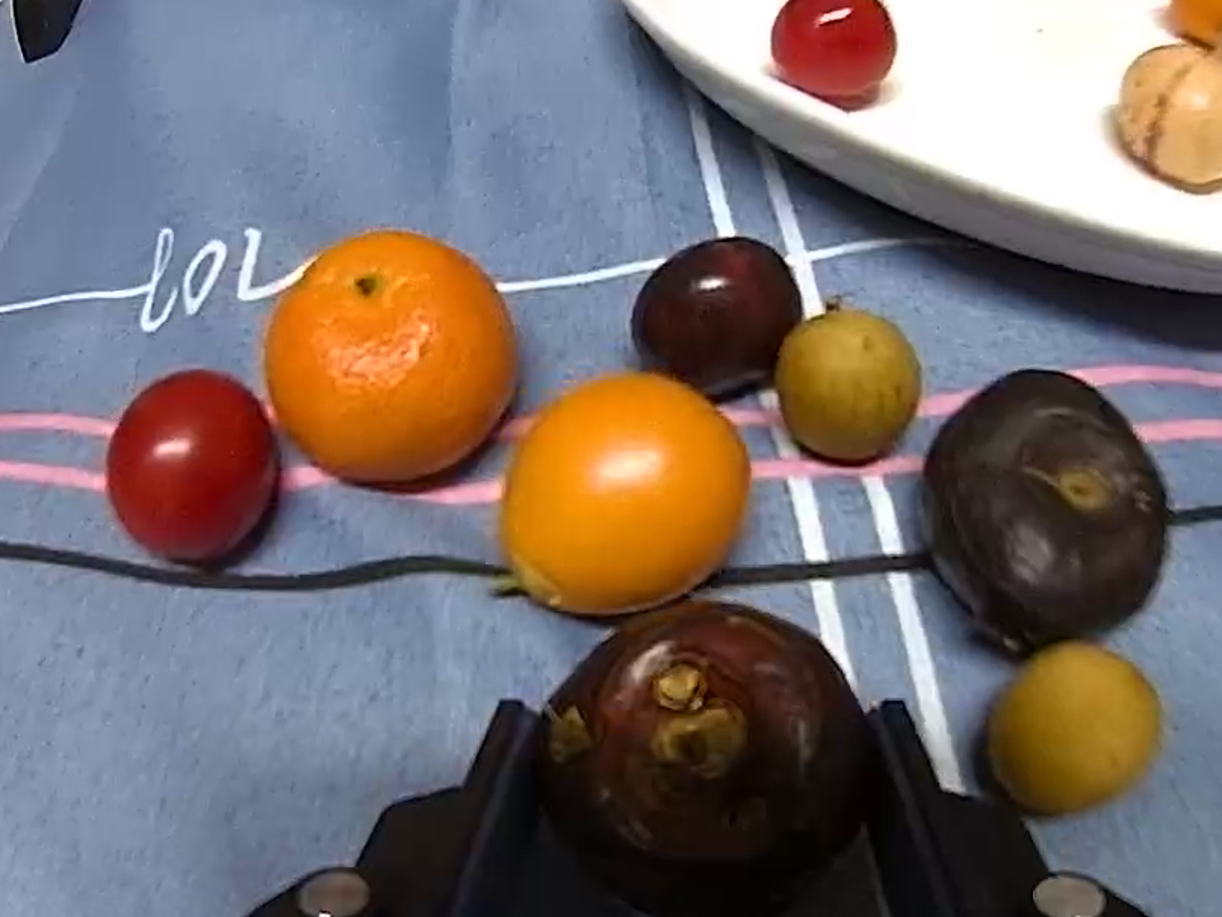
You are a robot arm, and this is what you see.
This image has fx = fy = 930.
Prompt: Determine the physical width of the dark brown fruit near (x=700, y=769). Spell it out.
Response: forty millimetres

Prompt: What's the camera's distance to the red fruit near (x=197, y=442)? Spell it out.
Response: one hundred thirty-six millimetres

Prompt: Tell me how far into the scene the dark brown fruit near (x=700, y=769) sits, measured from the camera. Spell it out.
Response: one hundred five millimetres

